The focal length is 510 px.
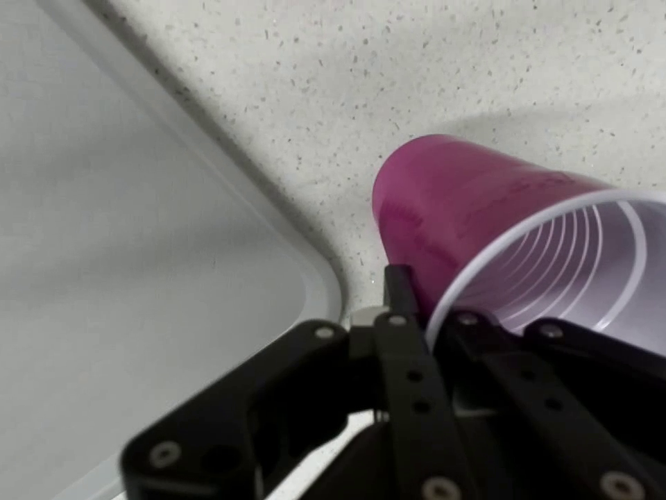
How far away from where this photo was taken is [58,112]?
0.242 metres

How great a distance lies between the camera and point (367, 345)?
127mm

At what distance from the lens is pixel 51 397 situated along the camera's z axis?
0.327 metres

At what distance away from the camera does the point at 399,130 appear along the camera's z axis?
0.907 feet

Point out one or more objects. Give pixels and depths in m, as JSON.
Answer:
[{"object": "cup", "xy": [456, 202], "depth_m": 0.153}]

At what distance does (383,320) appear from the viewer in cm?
13.1

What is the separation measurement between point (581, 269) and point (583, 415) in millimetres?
118

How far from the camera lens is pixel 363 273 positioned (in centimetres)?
31.8

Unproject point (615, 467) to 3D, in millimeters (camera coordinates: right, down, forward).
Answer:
(41, 32, 76)

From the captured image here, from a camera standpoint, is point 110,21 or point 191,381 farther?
point 191,381

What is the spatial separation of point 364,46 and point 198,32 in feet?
0.262

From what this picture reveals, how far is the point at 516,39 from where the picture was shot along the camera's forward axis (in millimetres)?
263

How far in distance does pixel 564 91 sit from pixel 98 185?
25.4cm

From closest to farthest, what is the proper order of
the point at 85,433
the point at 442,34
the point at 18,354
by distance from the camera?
the point at 442,34, the point at 18,354, the point at 85,433

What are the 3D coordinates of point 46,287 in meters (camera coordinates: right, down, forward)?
(-0.165, 0.022, 0.288)

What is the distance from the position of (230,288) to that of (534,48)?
213mm

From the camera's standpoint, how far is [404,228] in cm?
17.7

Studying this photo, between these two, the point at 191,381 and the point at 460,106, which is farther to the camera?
the point at 191,381
